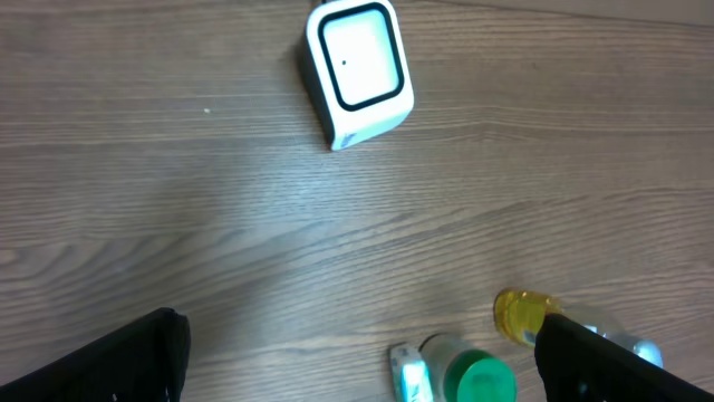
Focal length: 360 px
Input: What is the distance between the camera and the spot at (x=282, y=112)? Roughly is fine.
Output: 38 cm.
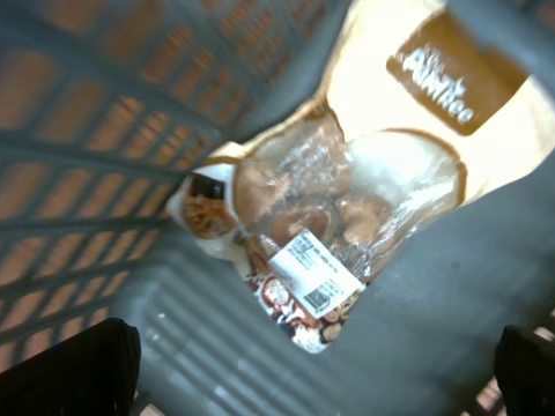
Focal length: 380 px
Input: What is the distance between the camera and the spot at (x=241, y=371)? Roughly is fine.
Output: 28 cm.
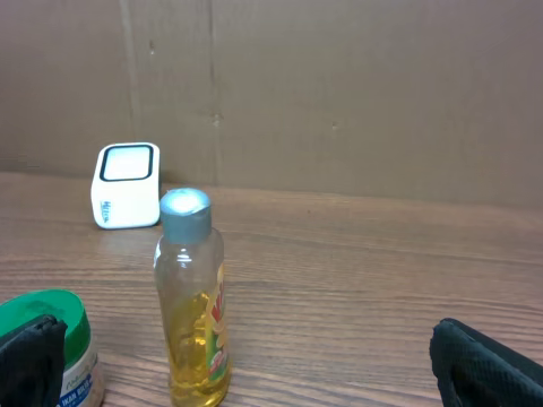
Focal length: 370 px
Input: What is the distance between the camera and the spot at (x=161, y=42)? Roughly is fine.
Output: 57 cm.
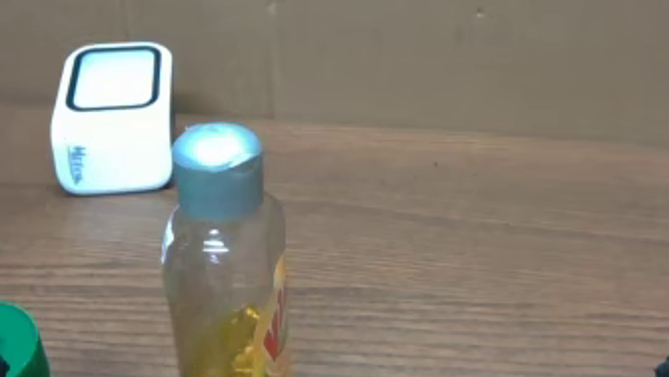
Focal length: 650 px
Input: What is the distance between the camera and the spot at (x=74, y=262)? Roughly is fine.
Output: 44 cm.
